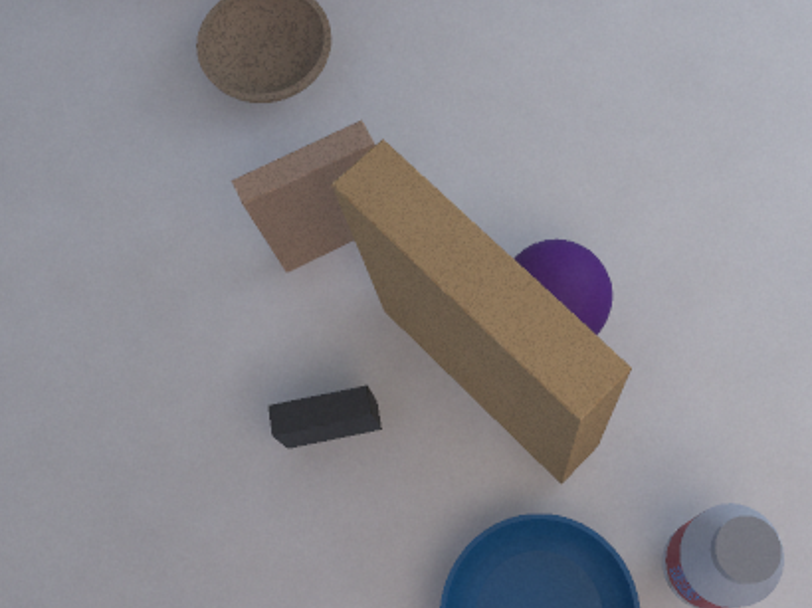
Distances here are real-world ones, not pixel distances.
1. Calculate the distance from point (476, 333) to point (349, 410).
Around 6 in
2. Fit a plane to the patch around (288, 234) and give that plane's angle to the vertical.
Around 0°
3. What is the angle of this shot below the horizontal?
Around 71°
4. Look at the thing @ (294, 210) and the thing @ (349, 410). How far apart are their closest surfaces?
Around 4 in
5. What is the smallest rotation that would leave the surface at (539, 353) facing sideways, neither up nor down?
Around 90°
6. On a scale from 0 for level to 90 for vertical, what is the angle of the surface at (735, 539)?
Around 0°
